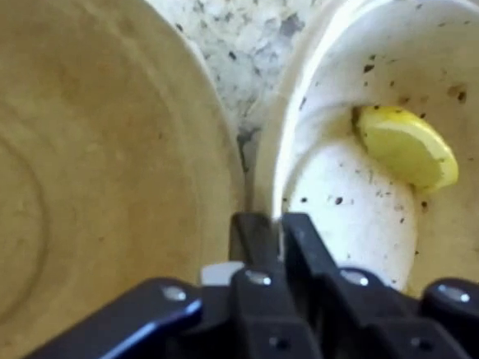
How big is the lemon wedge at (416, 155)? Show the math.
Actual size: about 5.5 cm
Endpoints: (358, 107), (451, 184)
Apparent size = sqrt((451 - 358)^2 + (184 - 107)^2) = 121 px
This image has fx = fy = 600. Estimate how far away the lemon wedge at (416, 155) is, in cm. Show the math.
Depth = focal length * actual size / apparent size = 600 * 5.5 / 121 = 27.3 cm
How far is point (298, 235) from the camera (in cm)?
15.8
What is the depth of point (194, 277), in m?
0.22
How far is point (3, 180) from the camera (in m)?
0.23
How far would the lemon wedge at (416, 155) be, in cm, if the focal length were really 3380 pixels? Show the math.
Depth = focal length * actual size / apparent size = 3380 * 5.5 / 121 = 153.6 cm
